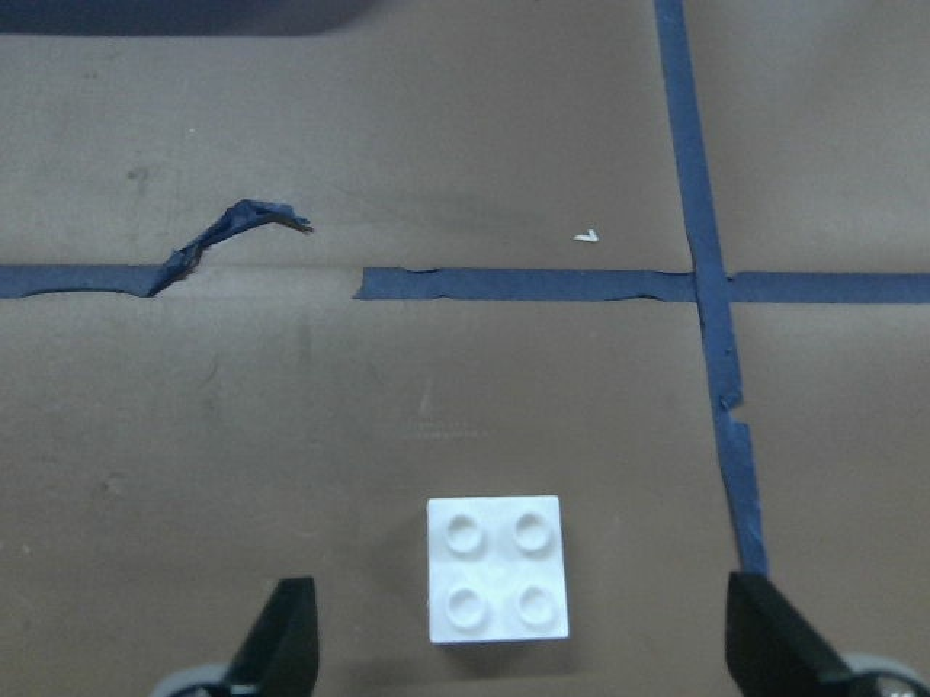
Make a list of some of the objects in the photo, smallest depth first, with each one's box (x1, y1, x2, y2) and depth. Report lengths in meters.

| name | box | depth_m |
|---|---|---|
| white toy block | [427, 495, 568, 643] | 0.157 |
| blue tape | [355, 267, 695, 302] | 0.197 |
| blue tape | [0, 200, 312, 299] | 0.201 |
| blue tape | [729, 272, 930, 305] | 0.204 |
| blue tape | [654, 0, 767, 574] | 0.204 |

